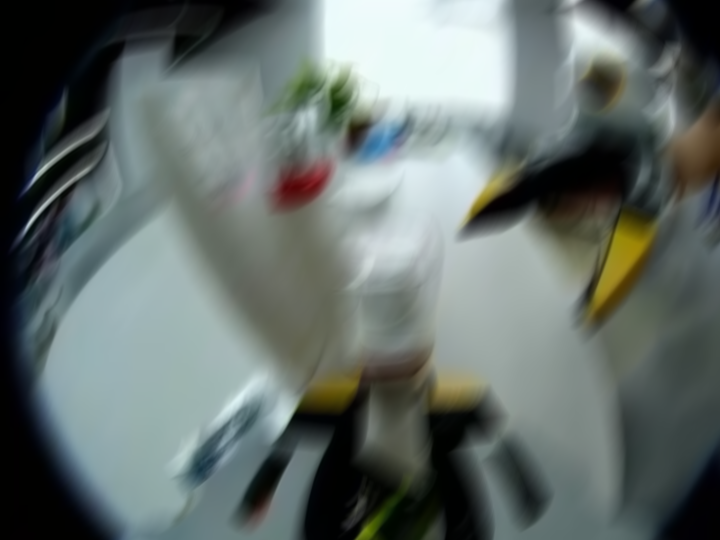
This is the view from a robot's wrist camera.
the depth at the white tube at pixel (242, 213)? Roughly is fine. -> 68 mm.
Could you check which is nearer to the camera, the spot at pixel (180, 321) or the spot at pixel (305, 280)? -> The spot at pixel (305, 280).
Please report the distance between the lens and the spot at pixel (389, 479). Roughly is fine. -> 100 mm.
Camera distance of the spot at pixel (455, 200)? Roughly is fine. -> 398 mm.
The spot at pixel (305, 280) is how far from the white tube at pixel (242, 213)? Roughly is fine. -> 52 mm.
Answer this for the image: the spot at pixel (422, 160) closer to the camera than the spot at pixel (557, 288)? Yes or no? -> No.
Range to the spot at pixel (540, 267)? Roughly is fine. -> 247 mm.
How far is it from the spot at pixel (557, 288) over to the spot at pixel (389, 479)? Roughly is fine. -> 247 mm.
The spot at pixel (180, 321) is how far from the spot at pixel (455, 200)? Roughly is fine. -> 453 mm.
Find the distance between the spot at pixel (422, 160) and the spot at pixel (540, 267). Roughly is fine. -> 534 mm.
